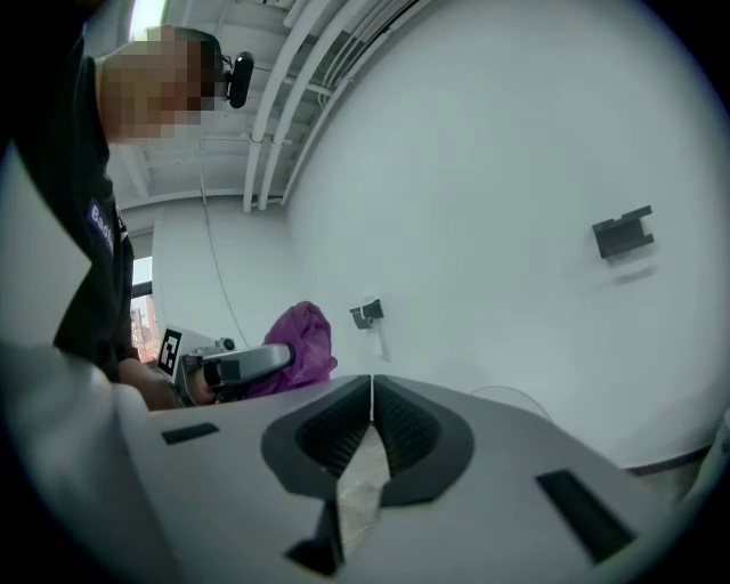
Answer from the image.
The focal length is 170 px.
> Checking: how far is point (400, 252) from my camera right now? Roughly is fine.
80 cm
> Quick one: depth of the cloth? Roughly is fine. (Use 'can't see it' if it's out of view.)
17 cm
